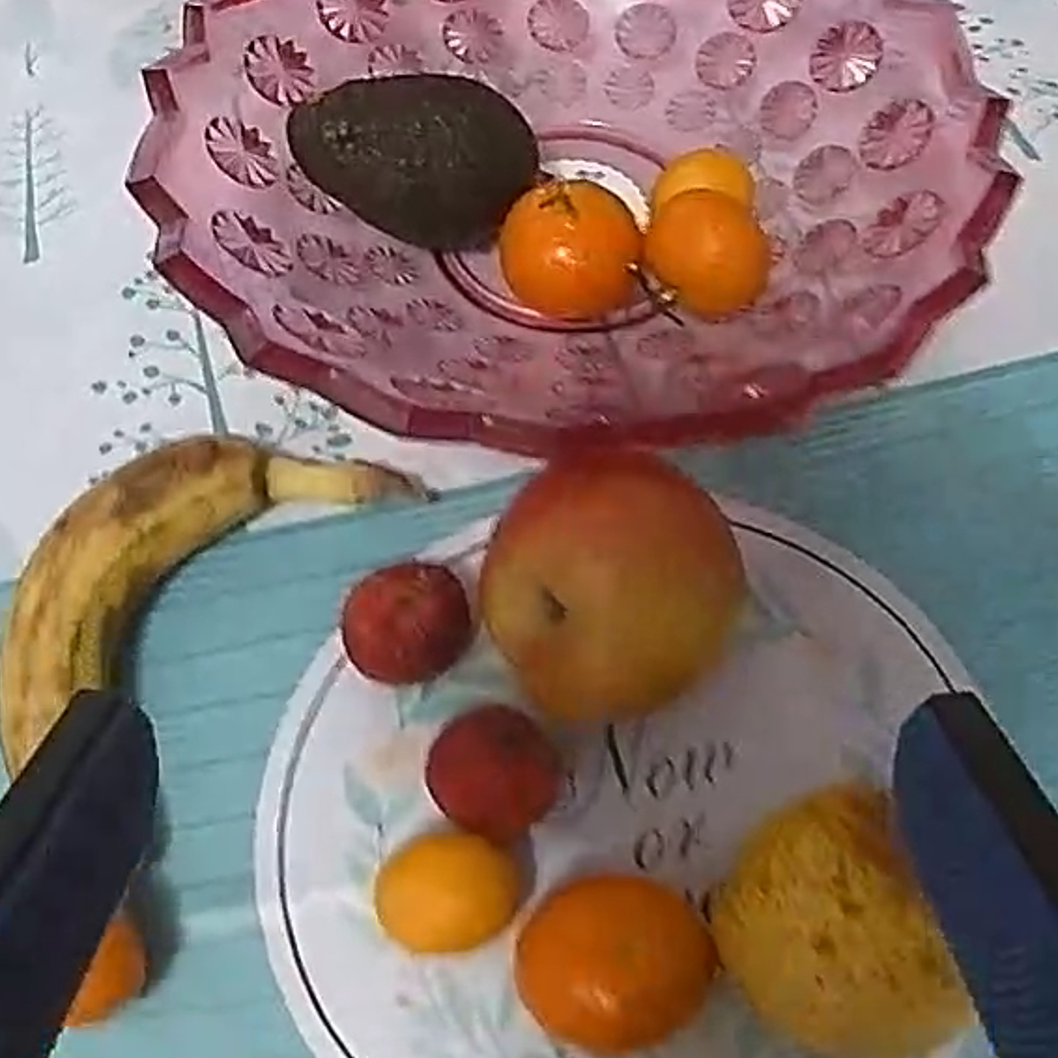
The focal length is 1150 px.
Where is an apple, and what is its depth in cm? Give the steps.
Location: (614, 584)
Endpoints: (498, 653), (726, 517)
Span in pixels = sqrt((726 - 498)^2 + (653 - 517)^2) = 265 px
Actual span ≈ 6.6 cm
Depth = focal length * actual span / span in pixels = 1150 * 6.6 / 265 = 28.6 cm
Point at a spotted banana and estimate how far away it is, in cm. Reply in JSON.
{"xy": [109, 565], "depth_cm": 30.1}
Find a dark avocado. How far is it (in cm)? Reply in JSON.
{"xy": [412, 154], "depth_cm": 34.9}
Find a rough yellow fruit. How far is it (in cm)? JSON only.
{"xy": [829, 929], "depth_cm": 21.9}
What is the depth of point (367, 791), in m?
0.293
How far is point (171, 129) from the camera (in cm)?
34.0
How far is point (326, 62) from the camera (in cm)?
40.1
